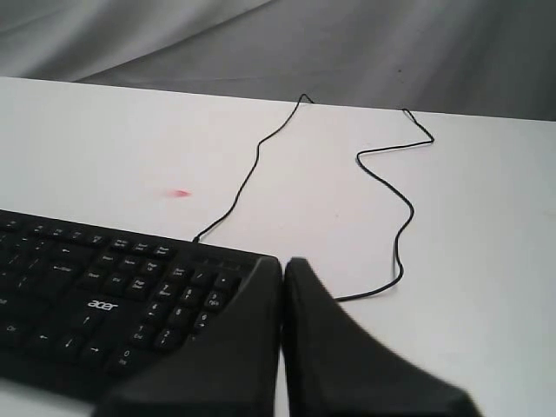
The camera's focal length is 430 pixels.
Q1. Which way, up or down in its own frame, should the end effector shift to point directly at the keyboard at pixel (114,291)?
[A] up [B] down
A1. B

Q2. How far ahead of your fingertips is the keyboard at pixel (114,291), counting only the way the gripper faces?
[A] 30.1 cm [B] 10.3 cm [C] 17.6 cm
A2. C

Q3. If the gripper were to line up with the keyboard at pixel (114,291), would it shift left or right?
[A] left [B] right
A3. A

